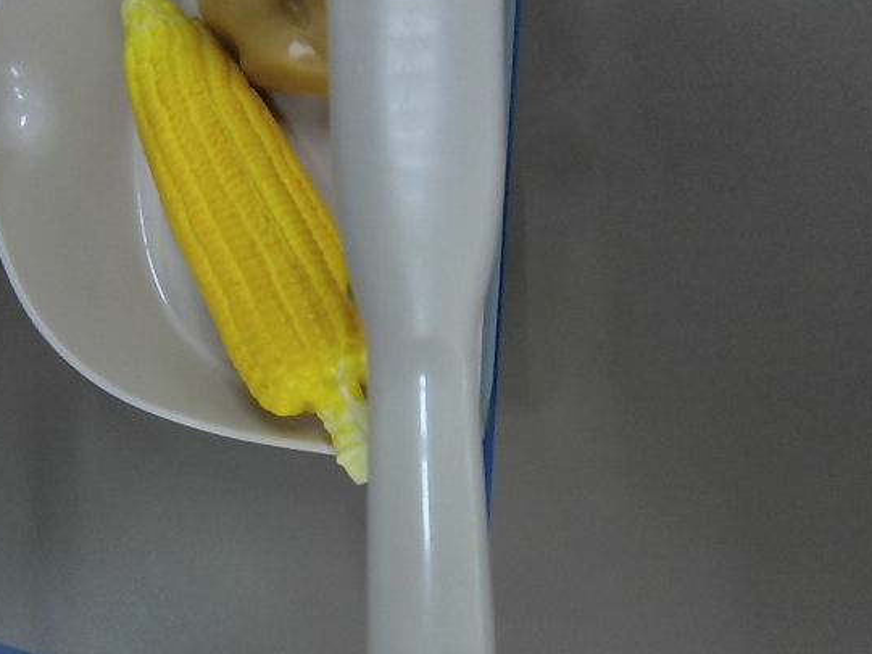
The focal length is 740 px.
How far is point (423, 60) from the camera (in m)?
0.133
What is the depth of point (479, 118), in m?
0.135
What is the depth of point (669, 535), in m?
0.241
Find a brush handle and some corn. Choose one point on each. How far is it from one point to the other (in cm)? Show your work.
Brush handle: pixel (416, 49), depth ~ 13.3 cm
Corn: pixel (255, 232), depth ~ 23.9 cm
Offset in the image plane ~ 4.7 cm
Depth offset = 23.9 - 13.3 = 10.6 cm
Distance = sqrt(offset in the image plane**2 + depth offset**2) = sqrt(4.7**2 + 10.6**2) = 11.6 cm
